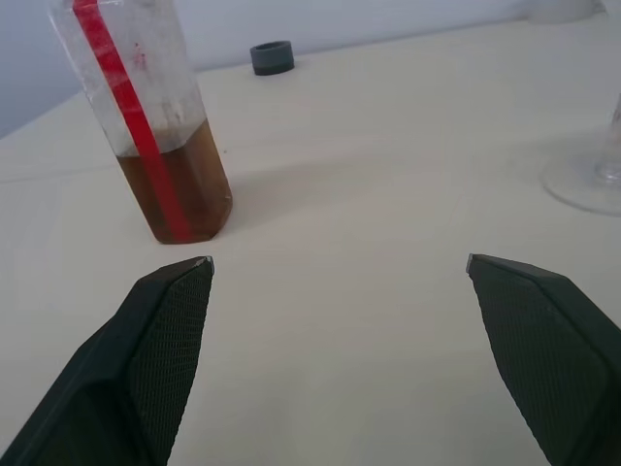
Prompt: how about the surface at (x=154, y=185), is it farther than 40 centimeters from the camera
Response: No.

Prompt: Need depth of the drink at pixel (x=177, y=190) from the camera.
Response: Around 21.2 centimeters.

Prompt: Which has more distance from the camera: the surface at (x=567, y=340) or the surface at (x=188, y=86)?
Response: The surface at (x=188, y=86).

